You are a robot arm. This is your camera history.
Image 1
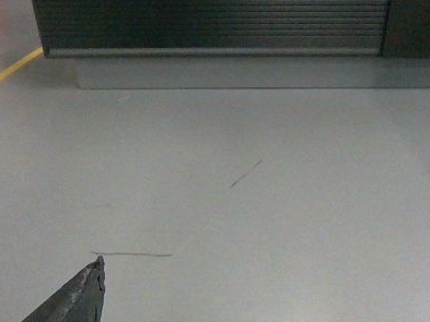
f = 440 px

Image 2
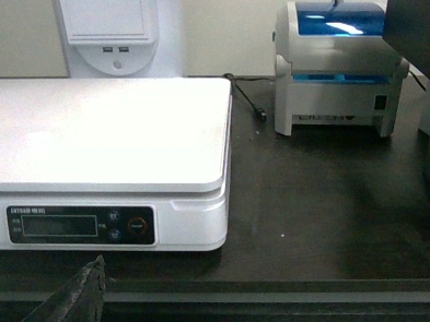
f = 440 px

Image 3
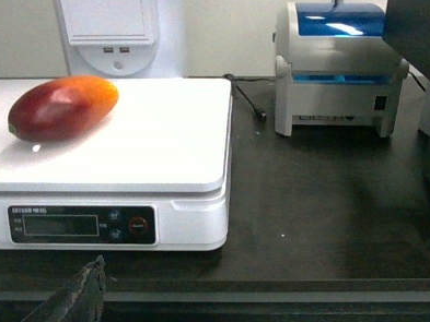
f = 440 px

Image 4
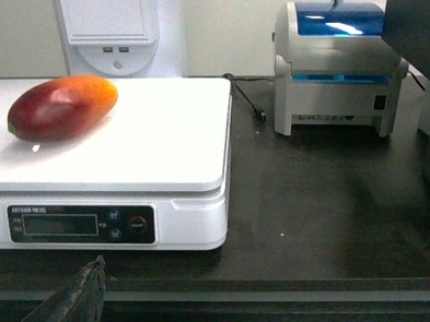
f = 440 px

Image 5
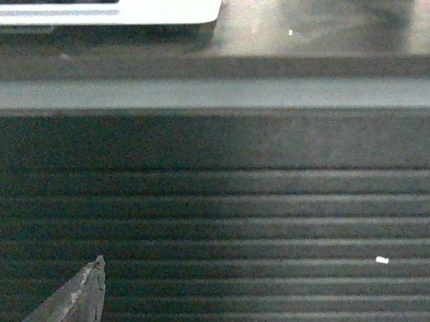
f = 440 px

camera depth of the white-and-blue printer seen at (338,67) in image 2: 0.6 m
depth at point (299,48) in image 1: 1.7 m
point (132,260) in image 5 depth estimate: 0.4 m
